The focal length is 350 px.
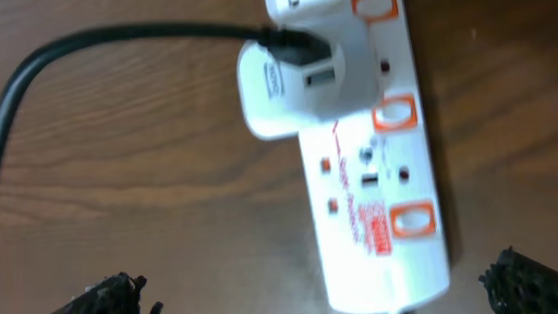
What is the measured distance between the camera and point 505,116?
17.0cm

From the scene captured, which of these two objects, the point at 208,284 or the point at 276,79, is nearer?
the point at 276,79

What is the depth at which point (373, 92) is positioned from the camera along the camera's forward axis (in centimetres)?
14.9

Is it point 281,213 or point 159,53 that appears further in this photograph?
point 159,53

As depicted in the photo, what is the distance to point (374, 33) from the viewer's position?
0.173 metres

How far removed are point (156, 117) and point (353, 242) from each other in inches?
7.02

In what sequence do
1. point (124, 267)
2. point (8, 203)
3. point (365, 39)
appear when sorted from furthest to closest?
point (8, 203) > point (124, 267) > point (365, 39)

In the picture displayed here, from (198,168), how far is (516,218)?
0.201 m

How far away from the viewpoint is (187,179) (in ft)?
0.875

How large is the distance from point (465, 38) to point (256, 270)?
0.627ft

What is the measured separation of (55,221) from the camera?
0.345m

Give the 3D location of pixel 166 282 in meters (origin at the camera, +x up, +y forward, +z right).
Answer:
(-0.101, 0.286, -0.090)

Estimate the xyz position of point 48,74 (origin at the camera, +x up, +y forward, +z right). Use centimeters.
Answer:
(7.4, 33.2, -20.8)

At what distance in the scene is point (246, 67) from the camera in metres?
0.171

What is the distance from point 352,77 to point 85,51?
25.7 cm

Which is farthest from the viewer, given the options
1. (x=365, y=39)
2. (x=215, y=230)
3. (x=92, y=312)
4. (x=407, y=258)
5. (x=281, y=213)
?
(x=215, y=230)

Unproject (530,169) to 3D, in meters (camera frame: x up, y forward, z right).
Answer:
(-0.006, 0.167, 0.125)

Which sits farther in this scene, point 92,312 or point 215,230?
point 215,230

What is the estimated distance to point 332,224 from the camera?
189 millimetres

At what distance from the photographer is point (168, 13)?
10.39 inches

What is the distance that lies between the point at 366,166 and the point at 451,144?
0.049m

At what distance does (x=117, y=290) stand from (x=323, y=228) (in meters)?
0.122

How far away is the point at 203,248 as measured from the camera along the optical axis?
26.5 cm
